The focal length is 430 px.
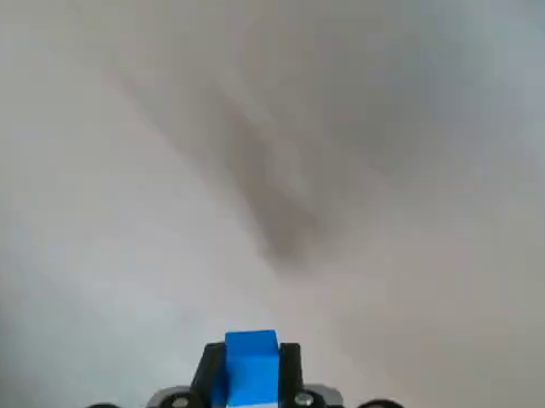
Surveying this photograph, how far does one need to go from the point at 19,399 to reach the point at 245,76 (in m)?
0.204

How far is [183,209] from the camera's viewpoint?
0.680 feet

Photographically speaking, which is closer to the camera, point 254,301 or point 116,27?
point 116,27

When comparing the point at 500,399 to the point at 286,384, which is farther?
the point at 500,399

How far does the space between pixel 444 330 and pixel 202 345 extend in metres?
0.125

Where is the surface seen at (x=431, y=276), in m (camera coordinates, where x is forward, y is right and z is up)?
(0.212, 0.080, -0.037)

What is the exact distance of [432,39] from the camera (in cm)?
19.3

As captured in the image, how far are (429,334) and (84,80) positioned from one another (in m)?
0.208

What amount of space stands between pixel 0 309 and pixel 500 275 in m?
0.252

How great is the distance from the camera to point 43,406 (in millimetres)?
225

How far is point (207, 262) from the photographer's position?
0.211 metres

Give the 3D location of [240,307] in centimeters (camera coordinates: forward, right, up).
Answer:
(21.5, -1.6, -5.2)

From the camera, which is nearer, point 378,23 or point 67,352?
point 378,23

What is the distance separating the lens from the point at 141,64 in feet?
0.641

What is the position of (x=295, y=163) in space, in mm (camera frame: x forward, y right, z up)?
(203, 11, 19)

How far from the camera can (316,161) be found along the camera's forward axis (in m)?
0.203

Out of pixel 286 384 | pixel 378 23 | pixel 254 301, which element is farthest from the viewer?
pixel 254 301

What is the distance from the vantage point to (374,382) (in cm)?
22.2

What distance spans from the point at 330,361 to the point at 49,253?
0.151m

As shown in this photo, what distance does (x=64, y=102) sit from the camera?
7.81 inches

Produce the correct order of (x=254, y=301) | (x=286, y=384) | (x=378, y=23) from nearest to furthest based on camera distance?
(x=286, y=384) < (x=378, y=23) < (x=254, y=301)

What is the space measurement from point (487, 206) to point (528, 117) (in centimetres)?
4.5

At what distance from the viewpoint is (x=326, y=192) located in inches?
8.10
